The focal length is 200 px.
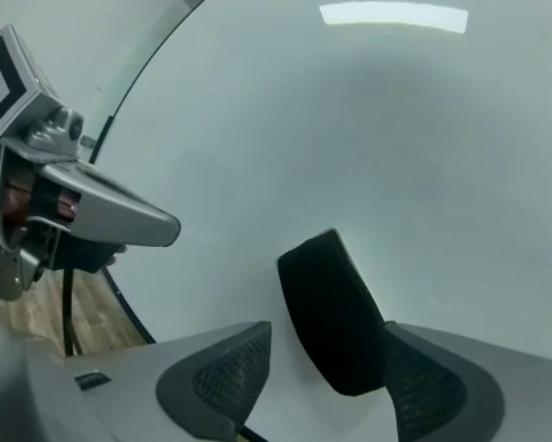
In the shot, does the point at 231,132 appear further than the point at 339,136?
Yes

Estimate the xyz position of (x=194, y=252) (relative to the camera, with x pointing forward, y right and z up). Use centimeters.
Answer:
(23.0, -9.4, -3.6)

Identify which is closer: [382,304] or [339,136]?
[382,304]

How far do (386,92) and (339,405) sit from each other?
11.57 inches

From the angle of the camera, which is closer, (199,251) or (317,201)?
(317,201)

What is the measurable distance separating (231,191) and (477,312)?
0.250 metres

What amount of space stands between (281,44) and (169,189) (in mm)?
259

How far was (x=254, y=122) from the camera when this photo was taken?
0.224 meters

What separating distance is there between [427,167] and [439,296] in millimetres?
104

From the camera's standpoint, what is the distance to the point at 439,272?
0.370ft

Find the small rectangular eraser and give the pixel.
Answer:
(332, 311)

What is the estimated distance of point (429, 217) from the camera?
0.405 ft

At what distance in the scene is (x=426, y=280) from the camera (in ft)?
0.383

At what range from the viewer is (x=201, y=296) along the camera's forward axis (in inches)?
8.46

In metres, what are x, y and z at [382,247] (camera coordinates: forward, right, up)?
(0.137, 0.081, -0.021)

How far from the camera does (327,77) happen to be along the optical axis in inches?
7.55

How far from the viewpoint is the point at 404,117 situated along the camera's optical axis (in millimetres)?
146

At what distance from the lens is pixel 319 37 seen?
213 mm
